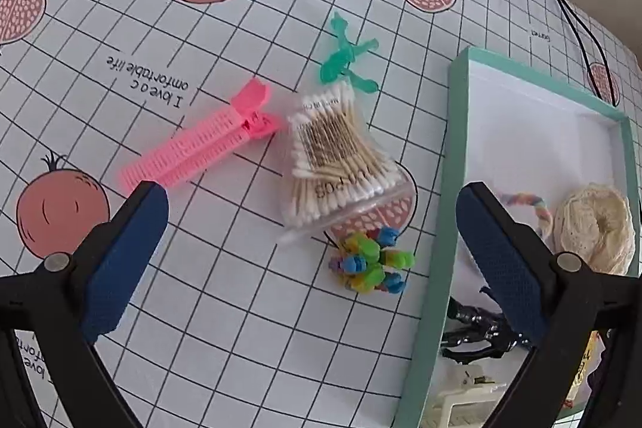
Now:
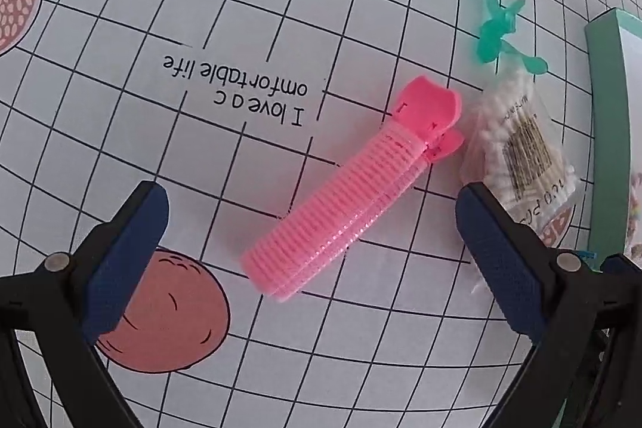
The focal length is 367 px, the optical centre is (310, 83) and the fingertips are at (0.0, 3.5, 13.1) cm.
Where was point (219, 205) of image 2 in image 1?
[119, 148]
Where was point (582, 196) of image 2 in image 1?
[422, 202]
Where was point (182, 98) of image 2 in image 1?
[112, 82]
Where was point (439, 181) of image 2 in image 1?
[270, 159]
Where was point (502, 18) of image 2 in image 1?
[346, 51]
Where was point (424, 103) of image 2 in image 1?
[249, 94]
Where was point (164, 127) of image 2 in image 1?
[98, 97]
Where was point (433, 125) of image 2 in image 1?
[250, 106]
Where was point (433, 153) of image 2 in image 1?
[256, 131]
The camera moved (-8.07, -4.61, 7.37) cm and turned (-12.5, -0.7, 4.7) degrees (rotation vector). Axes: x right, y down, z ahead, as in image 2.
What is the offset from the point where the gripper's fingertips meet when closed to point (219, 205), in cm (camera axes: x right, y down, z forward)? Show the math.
In image 1: (119, 148)
Lens distortion: large, but it has little effect on this depth
With the camera's turn undone = (119, 148) rotated by (12.5, 0.7, -4.7) degrees = (131, 82)
Disparity in y = 82 - 205 = -123 px
Pixels from centre = 82 - 83 = -1 px
Depth = (focal length * move down - pixels from centre * move ahead) / disparity = (367 * (-4.61) - (-1) * 7.37) / (-123) = (-1691.87 - (-7.37)) / (-123) = -1684.5 / (-123) = 13.7 cm
Right of the camera ~ -3.6 cm
Down from the camera ~ 4.9 cm
From the fingertips = (right, down, depth) - fingertips = (-3.6, 4.9, 13.7) - (0.0, 3.5, 13.1) = (-3.6, 1.4, 0.6) cm
Between the fingers? maybe
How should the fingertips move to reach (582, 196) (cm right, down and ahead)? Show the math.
In image 1: (422, 202)
Lens distortion: too large to triangulate
Depth by eye ~ 17.2 cm
Right of the camera ~ 16.8 cm
Down from the camera ~ 7.0 cm
From the fingertips = (right, down, depth) - fingertips = (16.8, 7.0, 17.2) - (0.0, 3.5, 13.1) = (16.8, 3.5, 4.1) cm
Between the fingers? no
